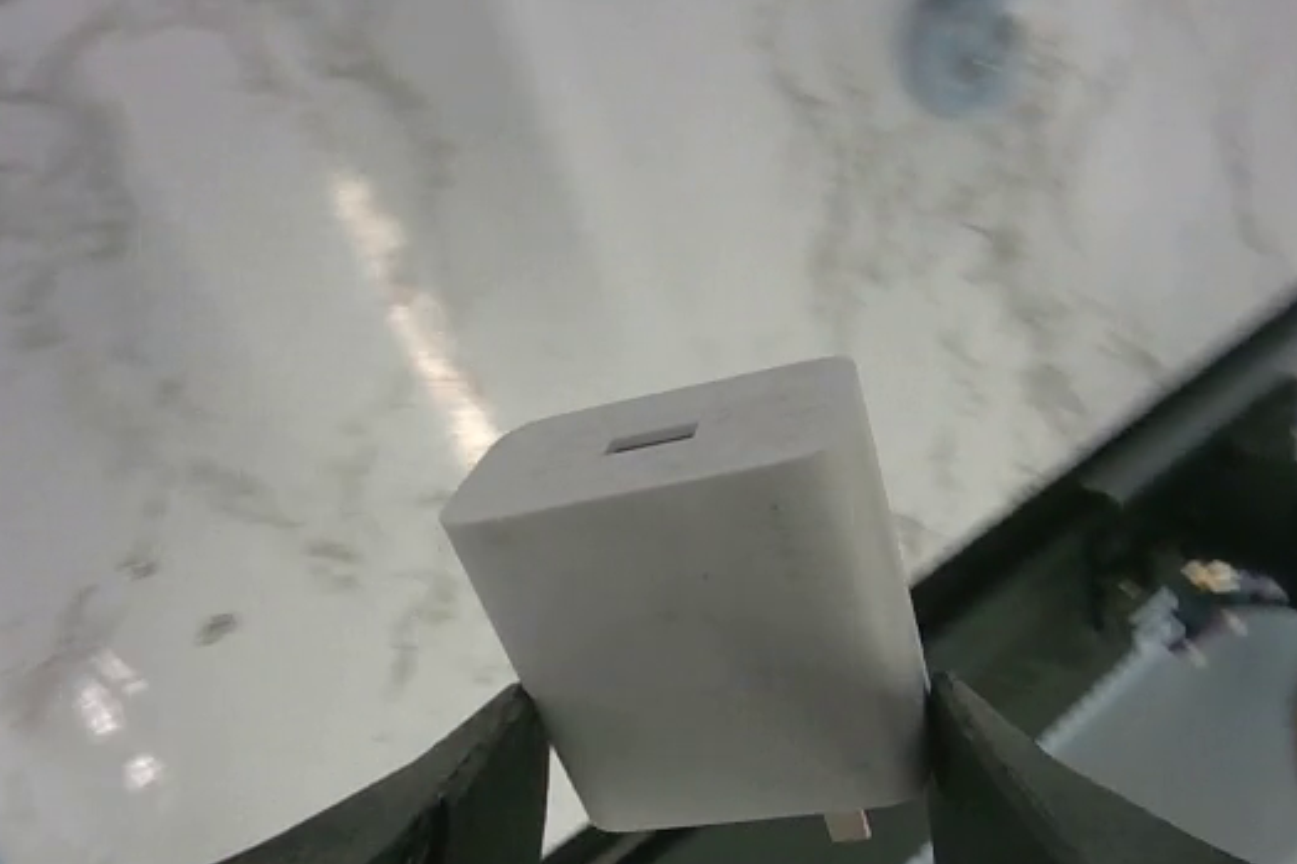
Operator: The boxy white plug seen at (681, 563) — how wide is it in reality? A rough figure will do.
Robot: 5 centimeters
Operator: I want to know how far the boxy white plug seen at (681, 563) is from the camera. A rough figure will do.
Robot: 12 centimeters
